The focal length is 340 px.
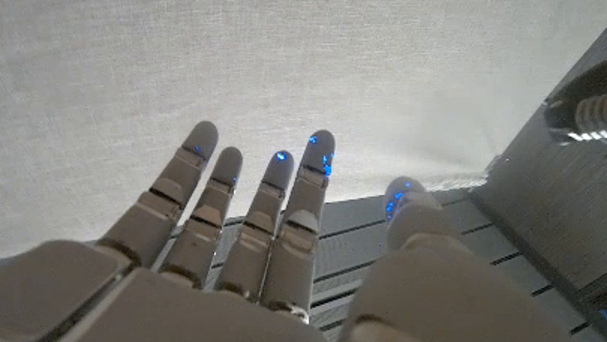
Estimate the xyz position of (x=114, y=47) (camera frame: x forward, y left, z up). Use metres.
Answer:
(0.317, 0.184, 0.110)

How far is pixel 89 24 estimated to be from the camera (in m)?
0.299

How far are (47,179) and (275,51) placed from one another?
29.3 centimetres

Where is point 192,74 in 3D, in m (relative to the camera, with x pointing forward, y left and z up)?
(0.365, 0.123, 0.096)

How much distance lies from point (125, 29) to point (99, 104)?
3.03 inches

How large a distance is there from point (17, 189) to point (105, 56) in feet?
0.593

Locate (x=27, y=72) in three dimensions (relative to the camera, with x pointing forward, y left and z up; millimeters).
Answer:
(294, 259, 86)

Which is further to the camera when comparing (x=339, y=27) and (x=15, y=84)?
(x=339, y=27)

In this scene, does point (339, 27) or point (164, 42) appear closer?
point (164, 42)

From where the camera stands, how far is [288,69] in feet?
1.354

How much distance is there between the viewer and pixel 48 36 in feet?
0.944

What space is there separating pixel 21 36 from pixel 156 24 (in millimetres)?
117

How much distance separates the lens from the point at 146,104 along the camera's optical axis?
0.358m

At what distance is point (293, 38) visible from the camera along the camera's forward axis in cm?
39.4

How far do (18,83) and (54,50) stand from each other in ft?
0.153

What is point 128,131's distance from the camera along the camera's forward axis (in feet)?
1.193

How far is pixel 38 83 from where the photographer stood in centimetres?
30.1

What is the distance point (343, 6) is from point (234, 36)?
0.126m

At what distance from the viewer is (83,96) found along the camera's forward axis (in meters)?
0.326

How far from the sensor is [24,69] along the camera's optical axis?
29.2 cm

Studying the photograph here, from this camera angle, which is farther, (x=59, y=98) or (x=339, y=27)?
(x=339, y=27)
